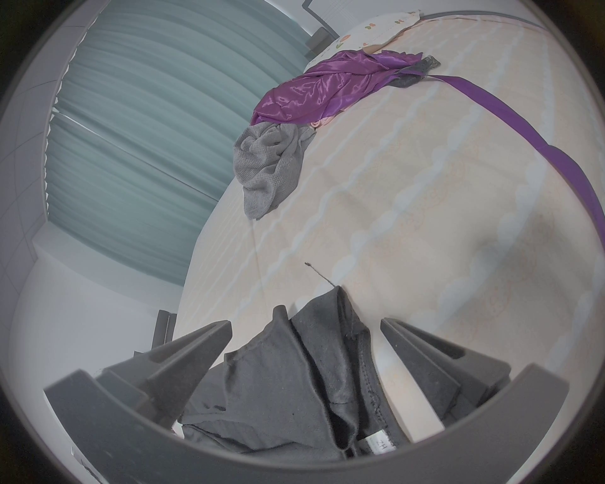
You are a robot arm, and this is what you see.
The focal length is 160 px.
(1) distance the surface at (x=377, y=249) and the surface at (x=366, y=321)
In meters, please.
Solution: About 0.056 m apart.
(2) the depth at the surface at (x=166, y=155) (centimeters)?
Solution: Close to 107.9 cm.
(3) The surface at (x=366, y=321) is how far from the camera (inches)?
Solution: The surface at (x=366, y=321) sits about 4.2 in away.
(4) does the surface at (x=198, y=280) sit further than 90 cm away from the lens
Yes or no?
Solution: No
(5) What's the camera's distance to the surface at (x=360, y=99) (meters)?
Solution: It's 0.241 m away.
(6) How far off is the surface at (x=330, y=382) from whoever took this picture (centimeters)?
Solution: 9.3 cm from the camera.
